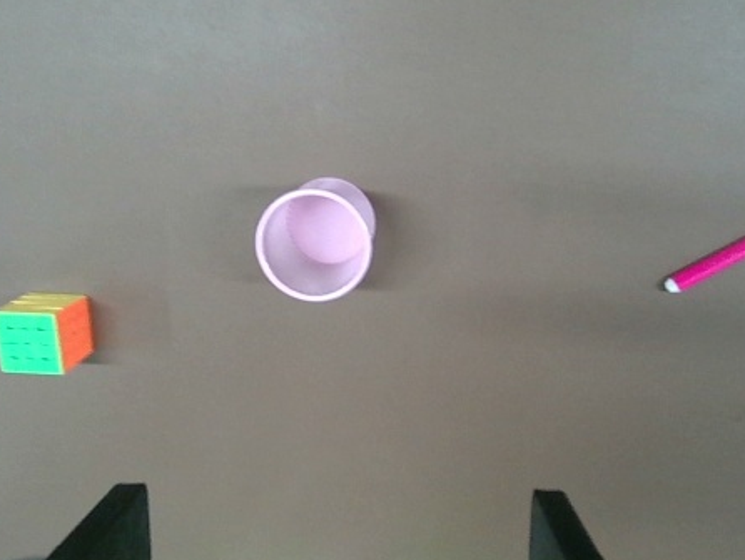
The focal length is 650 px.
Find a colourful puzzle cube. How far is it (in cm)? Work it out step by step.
Position in the image: (44, 335)
Opposite edges: (42, 293), (42, 373)
Size in pixels = 373 - 293 = 80 px
Real size ~ 7.7 cm
Depth = focal length * real size / size in pixels = 650 * 7.7 / 80 = 62.6 cm
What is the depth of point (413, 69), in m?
0.55
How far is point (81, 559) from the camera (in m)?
0.12
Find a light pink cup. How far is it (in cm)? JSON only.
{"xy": [314, 234], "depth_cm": 59.2}
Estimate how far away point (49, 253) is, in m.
0.62
